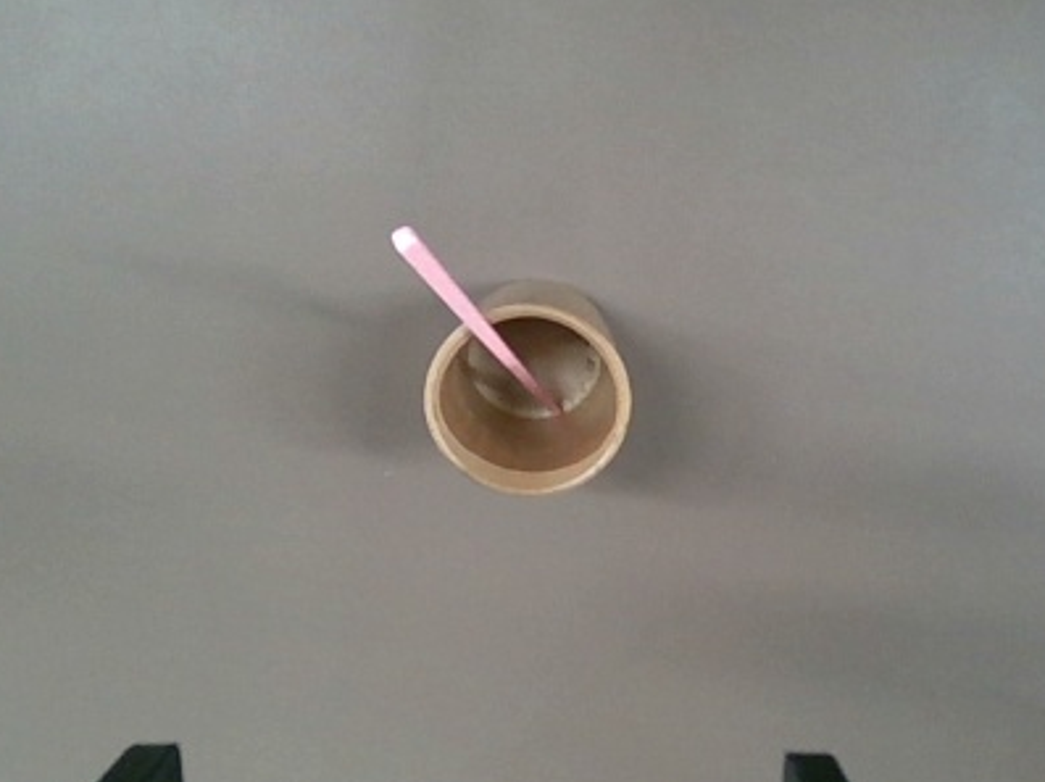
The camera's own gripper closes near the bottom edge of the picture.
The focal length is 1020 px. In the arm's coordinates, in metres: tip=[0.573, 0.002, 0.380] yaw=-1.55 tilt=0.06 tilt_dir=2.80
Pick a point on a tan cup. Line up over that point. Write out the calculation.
Tan cup: at (496, 433)
Spot straight below the gripper: (545, 401)
Error right in the picture ≈ -0.022 m
Error up in the picture ≈ -0.009 m
Picture right, in the arm's axes = (cos(yaw), sin(yaw)) = (cos(-1.55), sin(-1.55)) = (0.021, -1.000)
Picture up, in the arm's axes = (-sin(yaw), cos(yaw)) = (1.000, 0.021)
Move = error right × picture right + error up × picture up = -0.022 × (0.021, -1.000) + (-0.009) × (1.000, 0.021) = (-0.009, 0.022) m
New position = tip + move = (0.573, 0.002) + (-0.009, 0.022) = (0.564, 0.024) m
Length of the move = √((-0.009)² + 0.022²) = 0.024 m
Already lined up (within 0.02 m)? 0.024 ≥ 0.02, so no
